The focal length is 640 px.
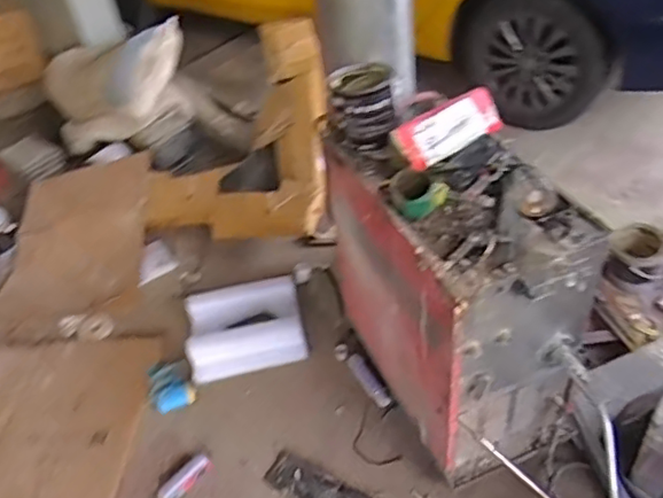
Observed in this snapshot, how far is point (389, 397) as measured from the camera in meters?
1.776

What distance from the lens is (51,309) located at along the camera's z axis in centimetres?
223.3

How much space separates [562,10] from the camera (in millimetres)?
2375

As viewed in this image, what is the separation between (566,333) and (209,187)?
4.841 feet

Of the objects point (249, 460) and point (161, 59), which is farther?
point (161, 59)

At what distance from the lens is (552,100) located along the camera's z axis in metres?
2.602

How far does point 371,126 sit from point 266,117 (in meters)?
1.267

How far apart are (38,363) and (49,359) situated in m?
0.060

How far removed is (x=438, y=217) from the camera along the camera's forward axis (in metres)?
1.295

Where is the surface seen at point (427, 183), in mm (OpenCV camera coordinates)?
(194, -134, 1299)

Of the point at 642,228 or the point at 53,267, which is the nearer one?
the point at 642,228

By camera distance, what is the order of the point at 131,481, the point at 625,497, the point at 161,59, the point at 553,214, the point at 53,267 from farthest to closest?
1. the point at 161,59
2. the point at 53,267
3. the point at 131,481
4. the point at 625,497
5. the point at 553,214

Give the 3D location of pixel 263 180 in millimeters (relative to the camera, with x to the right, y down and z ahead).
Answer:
(-258, -258, 2443)

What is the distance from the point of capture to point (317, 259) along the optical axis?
230.6 cm

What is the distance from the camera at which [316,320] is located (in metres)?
1.965

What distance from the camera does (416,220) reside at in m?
1.291

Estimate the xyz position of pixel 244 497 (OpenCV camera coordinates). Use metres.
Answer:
(-0.222, 0.638, 1.651)

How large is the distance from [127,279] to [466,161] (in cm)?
133.5

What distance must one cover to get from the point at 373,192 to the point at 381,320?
0.344 metres

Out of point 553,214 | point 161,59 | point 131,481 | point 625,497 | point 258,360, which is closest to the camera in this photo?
point 553,214

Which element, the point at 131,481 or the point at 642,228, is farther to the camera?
the point at 642,228

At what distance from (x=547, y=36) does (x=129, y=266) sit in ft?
5.827

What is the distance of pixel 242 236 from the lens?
2.239 m
